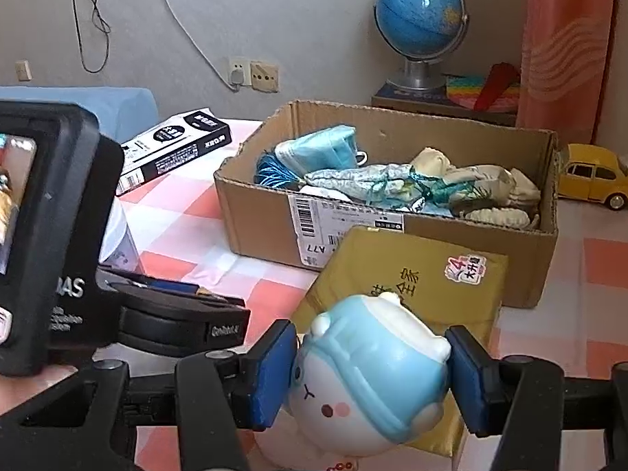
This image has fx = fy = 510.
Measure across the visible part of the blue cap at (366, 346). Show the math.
Actual span ≈ 3.5 cm
Opposite edges: (327, 313), (431, 403)
Span in the image = √((431 − 327)² + (403 − 313)²) = 138 px
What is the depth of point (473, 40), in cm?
121.8
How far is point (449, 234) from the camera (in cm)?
29.6
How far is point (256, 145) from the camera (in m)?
0.385
